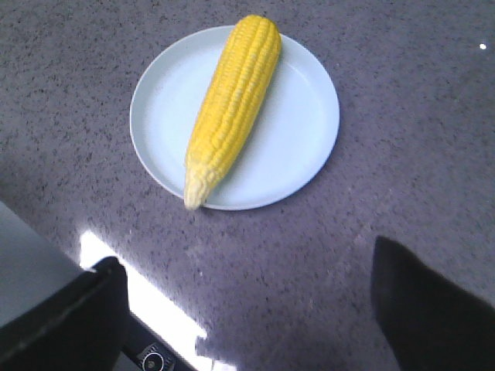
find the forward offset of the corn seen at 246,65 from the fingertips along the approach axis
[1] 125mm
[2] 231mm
[2]
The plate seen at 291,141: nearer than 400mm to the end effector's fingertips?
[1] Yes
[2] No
[1]
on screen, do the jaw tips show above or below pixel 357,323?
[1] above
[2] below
[1]
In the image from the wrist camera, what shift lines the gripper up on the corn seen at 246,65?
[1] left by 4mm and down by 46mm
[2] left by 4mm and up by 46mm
[2]
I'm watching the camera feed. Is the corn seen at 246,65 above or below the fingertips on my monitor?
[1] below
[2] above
[2]
